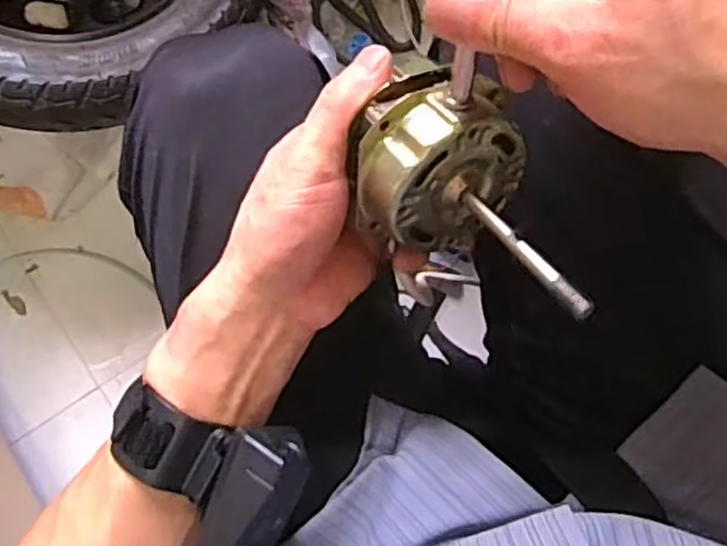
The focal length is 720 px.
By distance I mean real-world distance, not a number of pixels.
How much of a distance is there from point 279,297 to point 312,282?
0.054 feet

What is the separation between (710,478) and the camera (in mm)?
372

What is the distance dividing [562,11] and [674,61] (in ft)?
0.128

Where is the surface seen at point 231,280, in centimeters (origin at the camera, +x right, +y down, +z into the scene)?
(-6.1, 0.1, 32.5)

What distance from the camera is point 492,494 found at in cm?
37.6

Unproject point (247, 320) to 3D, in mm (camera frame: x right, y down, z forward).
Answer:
(-55, 19, 330)

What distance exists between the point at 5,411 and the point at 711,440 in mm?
739

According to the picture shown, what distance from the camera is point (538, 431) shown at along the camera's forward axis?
40.7cm

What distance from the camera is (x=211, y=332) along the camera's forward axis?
1.081 feet

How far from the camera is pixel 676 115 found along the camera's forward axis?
0.236m

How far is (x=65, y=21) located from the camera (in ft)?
2.126

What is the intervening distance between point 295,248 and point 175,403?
0.299ft

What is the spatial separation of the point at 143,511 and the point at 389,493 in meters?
0.126

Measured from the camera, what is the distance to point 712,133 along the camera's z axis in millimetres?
237

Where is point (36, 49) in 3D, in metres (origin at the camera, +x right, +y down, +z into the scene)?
(-0.284, -0.194, 0.578)

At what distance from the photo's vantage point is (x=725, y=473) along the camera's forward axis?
370mm

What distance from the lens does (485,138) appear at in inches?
12.04
